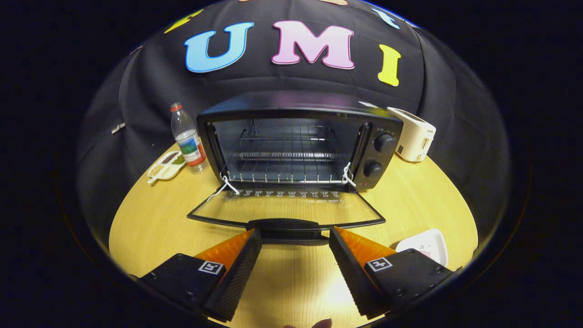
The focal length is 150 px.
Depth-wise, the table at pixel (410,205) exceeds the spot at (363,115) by 8.1 cm.
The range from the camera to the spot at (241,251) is 9.5 cm.
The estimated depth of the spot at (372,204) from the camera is 29.0 cm.
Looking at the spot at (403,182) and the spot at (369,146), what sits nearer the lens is the spot at (369,146).
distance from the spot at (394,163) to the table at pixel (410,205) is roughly 18.9 cm
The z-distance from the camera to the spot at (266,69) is 46.7 cm.
